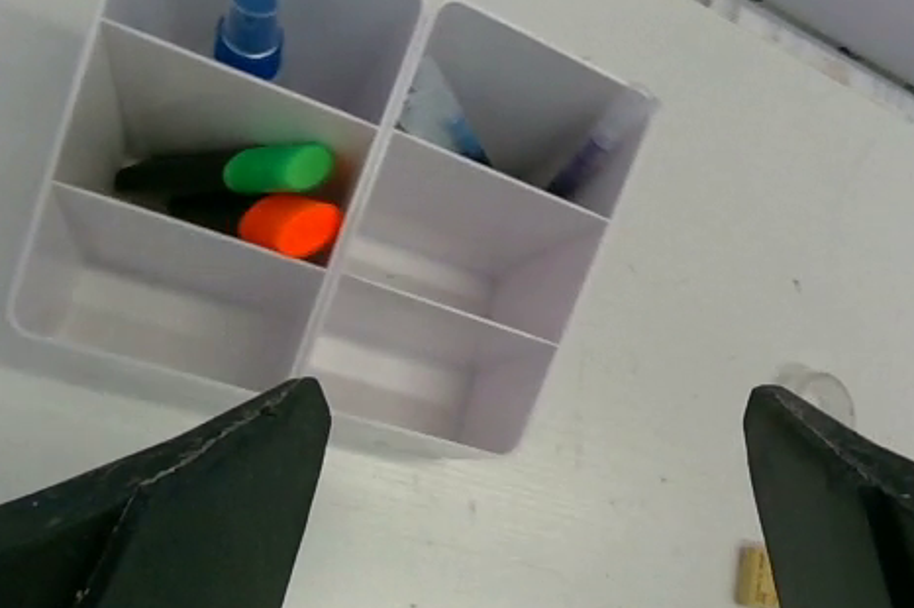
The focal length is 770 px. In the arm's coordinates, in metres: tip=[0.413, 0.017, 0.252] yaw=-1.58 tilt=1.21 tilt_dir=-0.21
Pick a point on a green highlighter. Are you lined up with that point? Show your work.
Green highlighter: pixel (277, 169)
Going straight down, the gripper lands at: (315, 474)
Error right in the image ≈ -0.039 m
Error up in the image ≈ 0.102 m
Image right, in the arm's axes = (cos(yaw), sin(yaw)) = (cos(-1.58), sin(-1.58)) = (-0.009, -1.000)
Image up, in the arm's axes = (-sin(yaw), cos(yaw)) = (1.000, -0.009)
Move = error right × image right + error up × image up = -0.039 × (-0.009, -1.000) + 0.102 × (1.000, -0.009) = (0.102, 0.038) m
Target = tip + move = (0.413, 0.017) + (0.102, 0.038) = (0.515, 0.055) m
Distance to move = √(0.102² + 0.038²) = 0.109 m
Lined up (within 0.02 m)? 0.109 ≥ 0.02, so no
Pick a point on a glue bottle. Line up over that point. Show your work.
Glue bottle: pixel (248, 24)
Going straight down, the gripper lands at: (315, 474)
Error right in the image ≈ -0.056 m
Error up in the image ≈ 0.133 m
Image right, in the arm's axes = (cos(yaw), sin(yaw)) = (cos(-1.58), sin(-1.58)) = (-0.009, -1.000)
Image up, in the arm's axes = (-sin(yaw), cos(yaw)) = (1.000, -0.009)
Move = error right × image right + error up × image up = -0.056 × (-0.009, -1.000) + 0.133 × (1.000, -0.009) = (0.134, 0.055) m
Target = tip + move = (0.413, 0.017) + (0.134, 0.055) = (0.547, 0.072) m
Distance to move = √(0.134² + 0.055²) = 0.145 m
Lined up to begin with (within 0.02 m)? 0.145 ≥ 0.02, so no
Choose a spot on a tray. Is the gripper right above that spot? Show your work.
Tray: pixel (410, 405)
Going straight down, the gripper lands at: (315, 474)
Error right in the image ≈ 0.042 m
Error up in the image ≈ 0.034 m
Image right, in the arm's axes = (cos(yaw), sin(yaw)) = (cos(-1.58), sin(-1.58)) = (-0.009, -1.000)
Image up, in the arm's axes = (-sin(yaw), cos(yaw)) = (1.000, -0.009)
Move = error right × image right + error up × image up = 0.042 × (-0.009, -1.000) + 0.034 × (1.000, -0.009) = (0.034, -0.042) m
Target = tip + move = (0.413, 0.017) + (0.034, -0.042) = (0.447, -0.025) m
Distance to move = √(0.034² + (-0.042)²) = 0.054 m
Lined up (within 0.02 m)? 0.054 ≥ 0.02, so no
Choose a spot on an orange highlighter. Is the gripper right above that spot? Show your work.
Orange highlighter: pixel (293, 224)
Going straight down, the gripper lands at: (315, 474)
Error right in the image ≈ -0.032 m
Error up in the image ≈ 0.080 m
Image right, in the arm's axes = (cos(yaw), sin(yaw)) = (cos(-1.58), sin(-1.58)) = (-0.009, -1.000)
Image up, in the arm's axes = (-sin(yaw), cos(yaw)) = (1.000, -0.009)
Move = error right × image right + error up × image up = -0.032 × (-0.009, -1.000) + 0.080 × (1.000, -0.009) = (0.080, 0.031) m
Target = tip + move = (0.413, 0.017) + (0.080, 0.031) = (0.493, 0.048) m
Distance to move = √(0.080² + 0.031²) = 0.086 m
Lined up (within 0.02 m)? 0.086 ≥ 0.02, so no
